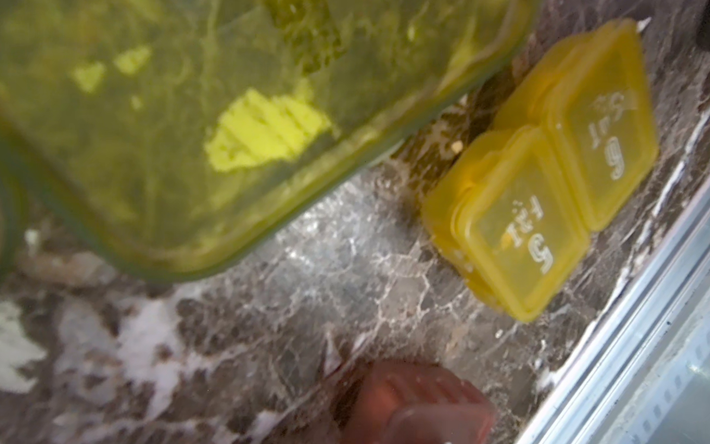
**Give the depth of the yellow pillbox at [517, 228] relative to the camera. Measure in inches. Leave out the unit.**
3

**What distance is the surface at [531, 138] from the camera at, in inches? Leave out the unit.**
3

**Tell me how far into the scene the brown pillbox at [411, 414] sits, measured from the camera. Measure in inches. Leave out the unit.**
3

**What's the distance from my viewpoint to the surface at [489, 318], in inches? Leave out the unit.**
5

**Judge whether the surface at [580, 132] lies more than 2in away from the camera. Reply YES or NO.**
YES.

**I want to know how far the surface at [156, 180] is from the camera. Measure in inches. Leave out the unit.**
3

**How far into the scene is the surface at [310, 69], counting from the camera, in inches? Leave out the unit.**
3

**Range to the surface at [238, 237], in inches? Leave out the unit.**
3

